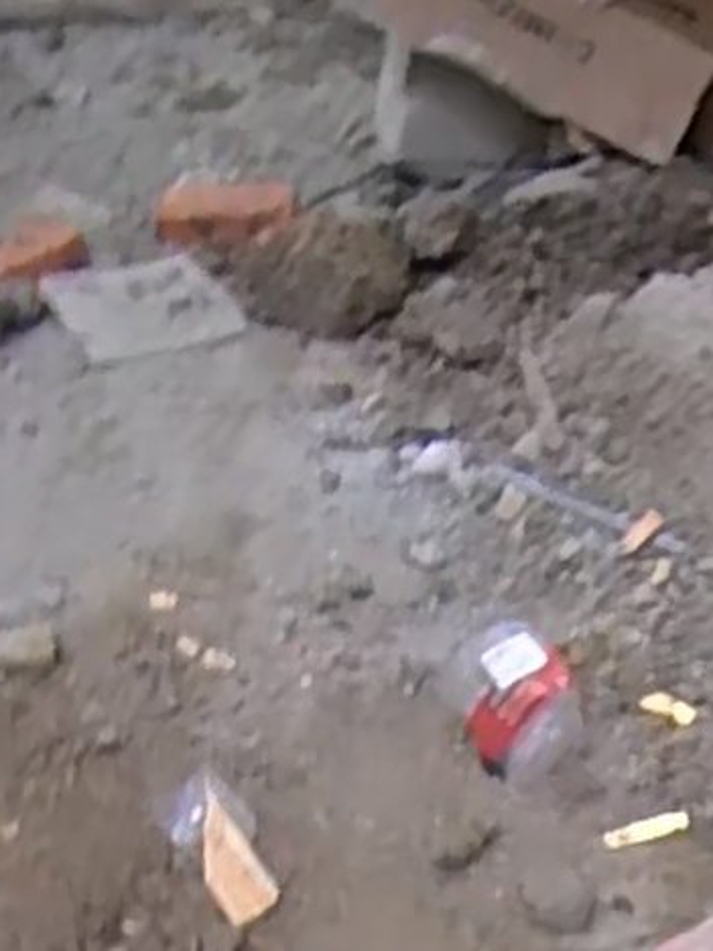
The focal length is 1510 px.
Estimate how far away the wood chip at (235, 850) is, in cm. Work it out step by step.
Endpoints: (203, 783), (277, 902)
Actual size ≈ 9.3 cm
Size in pixels = √((277 - 203)² + (902 - 783)²) = 140 px
Depth = focal length · actual size / size in pixels = 1510 · 9.3 / 140 = 100.3 cm
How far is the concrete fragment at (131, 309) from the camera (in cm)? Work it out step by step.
Endpoints: (39, 283), (247, 325)
Actual size ≈ 22.7 cm
Size in pixels = √((247 - 39)² + (325 - 283)²) = 212 px
Depth = focal length · actual size / size in pixels = 1510 · 22.7 / 212 = 161.7 cm
